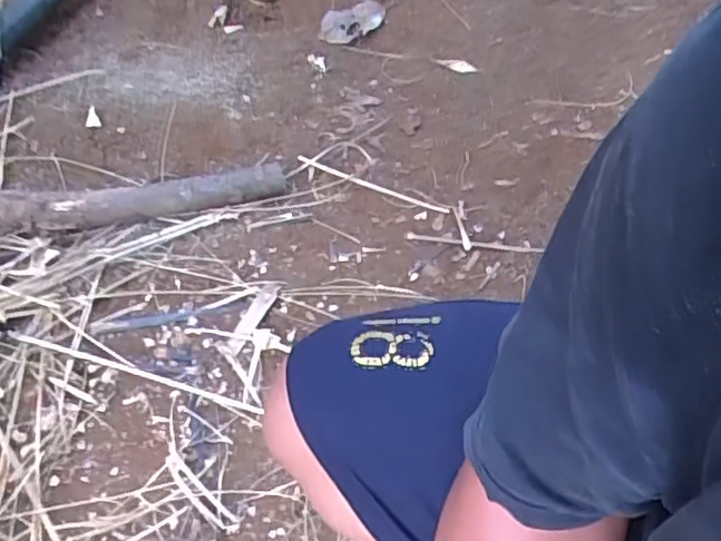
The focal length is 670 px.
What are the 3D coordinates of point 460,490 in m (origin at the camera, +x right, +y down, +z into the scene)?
(0.054, 0.118, 0.359)

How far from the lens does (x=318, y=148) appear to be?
1.073 metres

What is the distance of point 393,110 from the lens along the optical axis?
3.630ft

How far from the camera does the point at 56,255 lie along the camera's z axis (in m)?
0.931

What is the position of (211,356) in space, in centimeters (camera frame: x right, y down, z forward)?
(-19.5, 11.3, 88.3)

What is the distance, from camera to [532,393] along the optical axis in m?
0.296

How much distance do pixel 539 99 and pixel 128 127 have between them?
0.666m

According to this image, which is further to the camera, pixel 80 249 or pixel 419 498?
pixel 80 249

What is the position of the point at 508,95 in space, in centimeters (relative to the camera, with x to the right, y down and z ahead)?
(24.2, -28.6, 108.6)

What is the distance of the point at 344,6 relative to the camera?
3.983ft

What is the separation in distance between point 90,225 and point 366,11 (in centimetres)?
61.5

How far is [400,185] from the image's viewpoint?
102.1 centimetres

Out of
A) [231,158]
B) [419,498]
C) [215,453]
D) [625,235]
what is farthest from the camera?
[231,158]

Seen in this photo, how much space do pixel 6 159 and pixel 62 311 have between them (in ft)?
1.060

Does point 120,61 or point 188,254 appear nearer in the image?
point 188,254

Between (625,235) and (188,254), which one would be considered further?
(188,254)

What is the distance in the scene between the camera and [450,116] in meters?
1.089

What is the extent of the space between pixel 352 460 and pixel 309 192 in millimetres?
613

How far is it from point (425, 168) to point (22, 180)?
612 mm

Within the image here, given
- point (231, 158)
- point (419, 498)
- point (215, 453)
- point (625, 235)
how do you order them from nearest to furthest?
1. point (625, 235)
2. point (419, 498)
3. point (215, 453)
4. point (231, 158)

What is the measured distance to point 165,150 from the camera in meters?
1.073

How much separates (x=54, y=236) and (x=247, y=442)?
412 mm

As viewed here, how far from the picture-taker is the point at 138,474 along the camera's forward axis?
80.4 centimetres
